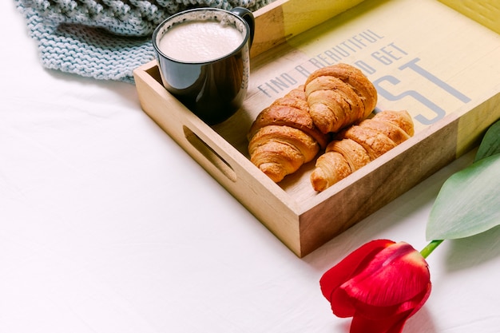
<question>Judging by the image, how wide do you think the black ceramic mug @ (206, 59) is? Roughly is fine.</question>
<answer>86 millimeters.</answer>
<question>Width of the tulip petal @ (390, 277) greater than 90 millimeters? Reply YES or NO.</question>
<answer>NO.</answer>
<question>Tell me the actual length of the croissant @ (360, 146). Roughly is fine.</question>
<answer>107 millimeters.</answer>
<question>distance camera the black ceramic mug @ (206, 59)
Roughly is fine.</question>
<answer>915 millimeters.</answer>
<question>How long is the tulip petal @ (390, 277) from one end to the other? Roughly is fine.</question>
<answer>65 millimeters.</answer>
